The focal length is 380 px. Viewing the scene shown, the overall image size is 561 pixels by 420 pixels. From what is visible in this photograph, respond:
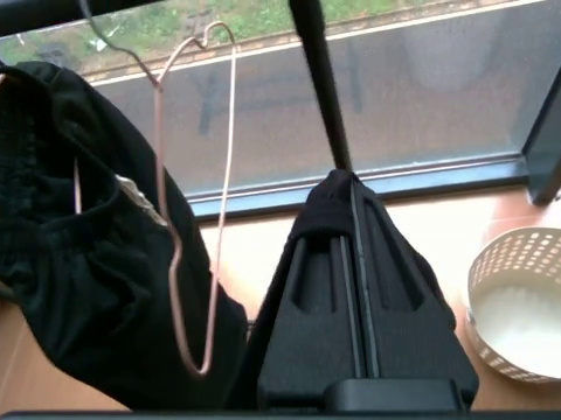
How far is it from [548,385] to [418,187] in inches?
28.77

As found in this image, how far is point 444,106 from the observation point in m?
1.121

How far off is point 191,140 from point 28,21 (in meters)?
0.649

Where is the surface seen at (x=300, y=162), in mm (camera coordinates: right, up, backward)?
(80, 174, -1394)

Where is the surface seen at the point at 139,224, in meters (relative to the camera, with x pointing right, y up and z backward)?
(-0.188, -0.020, -0.529)

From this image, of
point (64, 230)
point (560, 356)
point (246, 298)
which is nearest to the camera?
point (64, 230)

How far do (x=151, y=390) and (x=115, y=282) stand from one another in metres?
0.171

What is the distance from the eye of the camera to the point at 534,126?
116.8 cm

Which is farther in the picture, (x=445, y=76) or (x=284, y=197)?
(x=284, y=197)

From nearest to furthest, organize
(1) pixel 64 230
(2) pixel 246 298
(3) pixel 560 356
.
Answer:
1. (1) pixel 64 230
2. (3) pixel 560 356
3. (2) pixel 246 298

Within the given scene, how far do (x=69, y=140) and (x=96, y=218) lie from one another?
9.8 centimetres

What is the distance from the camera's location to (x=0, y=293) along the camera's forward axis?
66.13 inches

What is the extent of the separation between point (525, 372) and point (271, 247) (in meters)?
0.915

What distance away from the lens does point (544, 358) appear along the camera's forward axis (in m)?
1.024

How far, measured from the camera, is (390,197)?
140.2 cm

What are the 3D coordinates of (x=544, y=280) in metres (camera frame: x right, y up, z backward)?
(0.803, -0.216, -1.073)

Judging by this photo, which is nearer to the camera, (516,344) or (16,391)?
(516,344)

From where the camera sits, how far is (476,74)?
3.306 feet

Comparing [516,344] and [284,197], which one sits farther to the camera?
[284,197]

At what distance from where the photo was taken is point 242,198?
1546 mm

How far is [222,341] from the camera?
69.3 centimetres

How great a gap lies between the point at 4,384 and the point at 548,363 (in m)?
1.917

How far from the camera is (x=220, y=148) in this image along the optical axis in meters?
1.336
